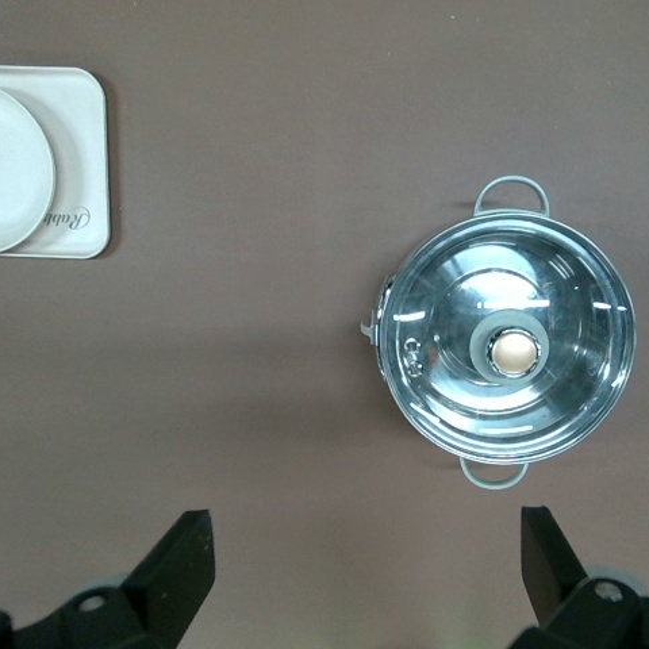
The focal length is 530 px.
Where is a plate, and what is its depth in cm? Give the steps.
Location: (10, 156)
Endpoints: (10, 96), (10, 246)
Size in pixels = 246 - 96 = 150 px
Actual size: about 17.7 cm
Depth = focal length * actual size / size in pixels = 530 * 17.7 / 150 = 62.5 cm
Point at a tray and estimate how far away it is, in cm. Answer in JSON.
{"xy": [64, 98], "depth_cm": 61.2}
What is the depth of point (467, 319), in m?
0.575
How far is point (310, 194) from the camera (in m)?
0.616
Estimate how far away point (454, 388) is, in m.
0.587
